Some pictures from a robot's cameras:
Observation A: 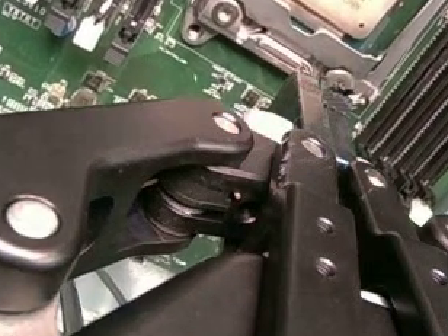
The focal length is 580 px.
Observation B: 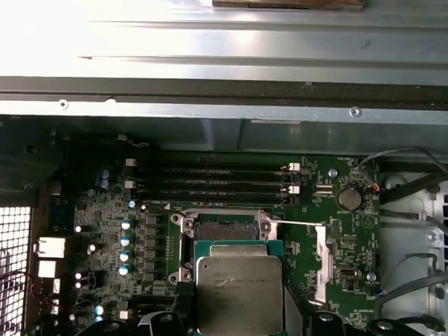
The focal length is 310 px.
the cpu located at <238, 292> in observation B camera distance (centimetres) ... 14.8
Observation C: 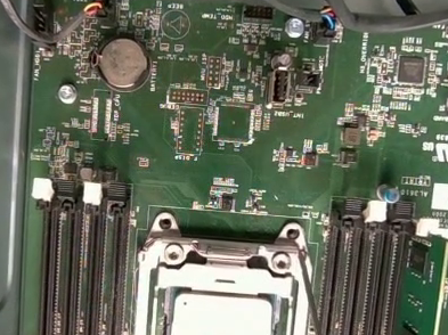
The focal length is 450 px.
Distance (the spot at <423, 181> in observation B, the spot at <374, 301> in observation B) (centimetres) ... 12.3
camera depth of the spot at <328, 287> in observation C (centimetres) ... 19.6
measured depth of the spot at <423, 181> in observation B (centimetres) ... 29.3
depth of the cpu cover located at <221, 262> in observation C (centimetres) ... 19.3
